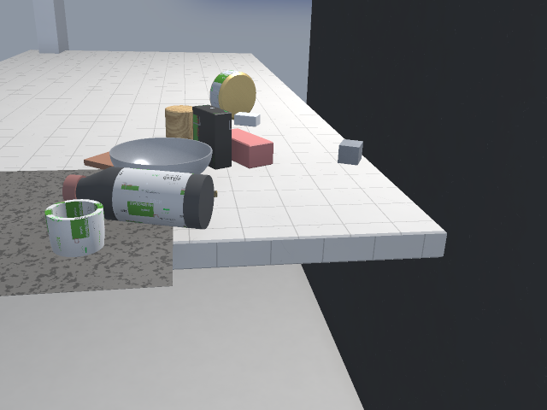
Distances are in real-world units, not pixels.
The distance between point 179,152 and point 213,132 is 2.1 inches.
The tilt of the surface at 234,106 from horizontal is 90°.
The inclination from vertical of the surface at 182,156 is 41°.
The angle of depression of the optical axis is 22°.
